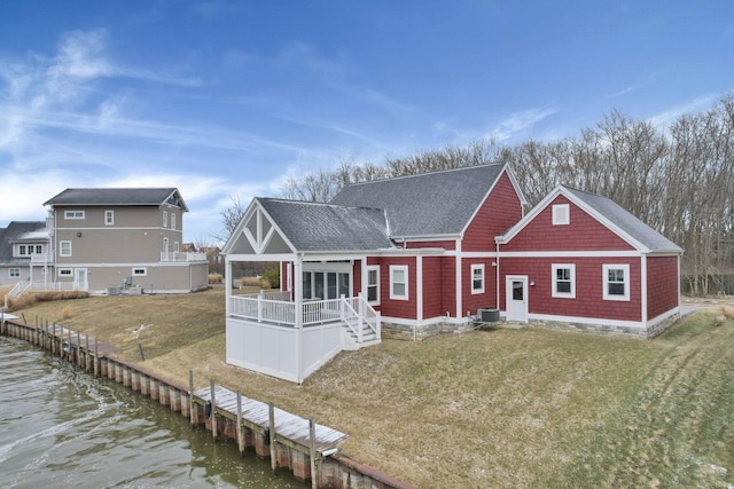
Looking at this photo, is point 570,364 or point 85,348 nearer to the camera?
point 570,364

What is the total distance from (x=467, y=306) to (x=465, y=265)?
1704mm

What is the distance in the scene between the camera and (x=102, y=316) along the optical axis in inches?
1159

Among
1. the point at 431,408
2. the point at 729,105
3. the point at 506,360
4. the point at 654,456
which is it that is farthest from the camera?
the point at 729,105

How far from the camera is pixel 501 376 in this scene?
1348cm

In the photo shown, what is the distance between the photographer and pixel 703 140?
36.1 meters

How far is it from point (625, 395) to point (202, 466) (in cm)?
1062

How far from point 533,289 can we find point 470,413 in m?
9.05

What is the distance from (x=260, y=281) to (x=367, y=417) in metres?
31.1

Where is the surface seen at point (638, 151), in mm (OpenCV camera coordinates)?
(22654, -7759, 38406)

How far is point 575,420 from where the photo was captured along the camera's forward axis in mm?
10508

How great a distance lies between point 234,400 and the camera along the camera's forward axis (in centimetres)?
1313

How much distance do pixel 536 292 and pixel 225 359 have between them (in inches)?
503

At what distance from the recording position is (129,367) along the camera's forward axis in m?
17.7

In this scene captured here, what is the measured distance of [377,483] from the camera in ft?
27.9

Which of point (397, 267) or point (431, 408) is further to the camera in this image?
point (397, 267)

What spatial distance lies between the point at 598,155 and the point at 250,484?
40.2m

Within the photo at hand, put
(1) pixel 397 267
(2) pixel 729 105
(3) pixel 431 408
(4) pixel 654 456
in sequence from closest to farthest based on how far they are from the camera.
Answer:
(4) pixel 654 456
(3) pixel 431 408
(1) pixel 397 267
(2) pixel 729 105

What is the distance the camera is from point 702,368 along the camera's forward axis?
42.4ft

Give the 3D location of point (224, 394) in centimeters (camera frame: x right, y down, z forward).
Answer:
(-426, 449, 1373)

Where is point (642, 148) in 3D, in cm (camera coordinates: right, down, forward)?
(2292, -801, 3822)

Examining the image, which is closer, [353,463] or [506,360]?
[353,463]

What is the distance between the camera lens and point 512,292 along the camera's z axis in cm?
1969
